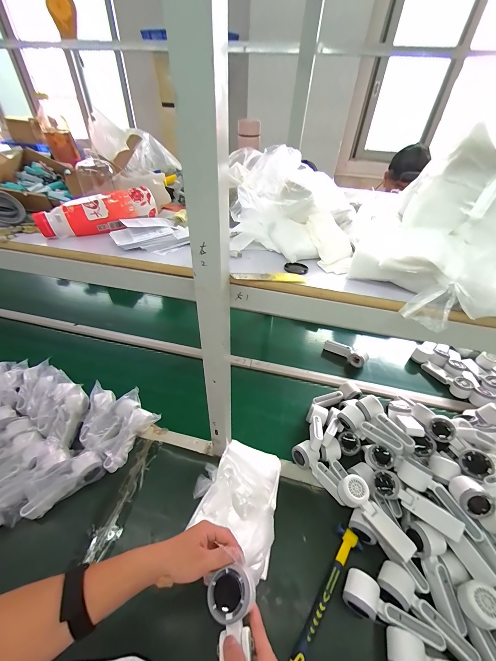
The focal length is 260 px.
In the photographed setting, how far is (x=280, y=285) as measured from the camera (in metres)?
0.369

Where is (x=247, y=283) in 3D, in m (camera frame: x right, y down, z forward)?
(-0.001, -0.069, 0.377)

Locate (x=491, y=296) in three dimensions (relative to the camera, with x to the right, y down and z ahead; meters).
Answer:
(0.270, -0.038, 0.283)

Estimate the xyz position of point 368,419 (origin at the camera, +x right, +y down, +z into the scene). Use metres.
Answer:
(0.329, 0.244, 0.700)

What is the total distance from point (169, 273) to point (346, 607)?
70.7 centimetres

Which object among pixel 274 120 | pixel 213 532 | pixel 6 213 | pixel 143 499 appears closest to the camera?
pixel 213 532

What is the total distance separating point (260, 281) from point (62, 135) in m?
0.918

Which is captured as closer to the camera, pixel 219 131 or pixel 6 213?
pixel 219 131

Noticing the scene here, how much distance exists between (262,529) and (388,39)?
9.627 feet

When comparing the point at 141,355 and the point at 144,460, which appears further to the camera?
the point at 141,355

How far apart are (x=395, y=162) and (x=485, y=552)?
1.483m

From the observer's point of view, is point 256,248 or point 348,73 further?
point 348,73

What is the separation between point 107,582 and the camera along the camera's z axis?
1.096 feet

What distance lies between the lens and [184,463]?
68.0cm

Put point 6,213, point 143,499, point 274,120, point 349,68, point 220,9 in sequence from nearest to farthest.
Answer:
point 220,9
point 6,213
point 143,499
point 274,120
point 349,68

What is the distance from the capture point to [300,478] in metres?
0.674

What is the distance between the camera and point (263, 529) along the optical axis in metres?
0.491

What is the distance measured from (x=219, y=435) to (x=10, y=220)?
62.4cm

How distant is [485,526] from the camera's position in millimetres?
512

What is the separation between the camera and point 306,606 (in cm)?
50.4

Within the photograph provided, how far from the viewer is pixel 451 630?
45.8 cm

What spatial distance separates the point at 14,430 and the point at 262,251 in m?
0.811

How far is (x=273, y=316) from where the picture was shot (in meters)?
1.221
